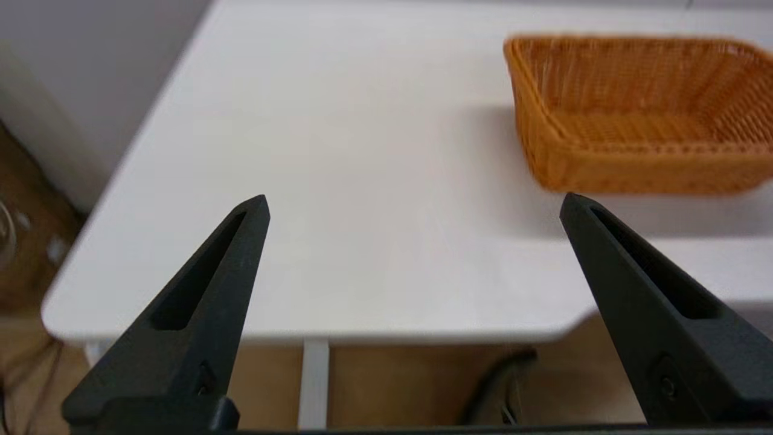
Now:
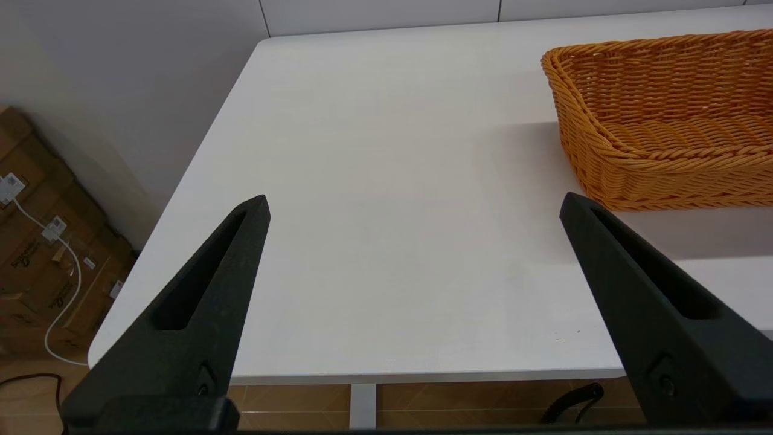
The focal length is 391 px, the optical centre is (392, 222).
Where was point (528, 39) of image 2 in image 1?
[494, 21]
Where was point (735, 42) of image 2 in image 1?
[672, 47]
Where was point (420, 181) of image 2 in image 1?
[382, 155]
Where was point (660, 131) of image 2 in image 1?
[603, 123]
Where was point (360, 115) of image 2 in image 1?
[327, 84]
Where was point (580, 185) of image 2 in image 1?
[529, 168]
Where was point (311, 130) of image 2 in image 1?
[276, 96]
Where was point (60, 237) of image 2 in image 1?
out of view
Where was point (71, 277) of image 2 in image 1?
[0, 234]
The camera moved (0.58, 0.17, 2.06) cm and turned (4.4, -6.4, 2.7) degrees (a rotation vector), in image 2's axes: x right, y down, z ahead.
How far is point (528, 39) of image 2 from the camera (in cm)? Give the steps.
Same point in image 1: (494, 21)
Lens distortion: small
Corrected for the turn = (494, 21) rotated by (-4.4, 6.4, -2.7) degrees = (529, 46)
Disparity in y = 46 − 39 = 7 px, too small to triangulate
Depth by eye ≈ 63.8 cm
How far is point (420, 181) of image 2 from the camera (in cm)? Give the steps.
Same point in image 1: (382, 155)
Lens distortion: small
Corrected for the turn = (382, 155) rotated by (-4.4, 6.4, -2.7) degrees = (423, 185)
Disparity in y = 185 − 181 = 4 px, too small to triangulate
Depth by eye ≈ 41.3 cm
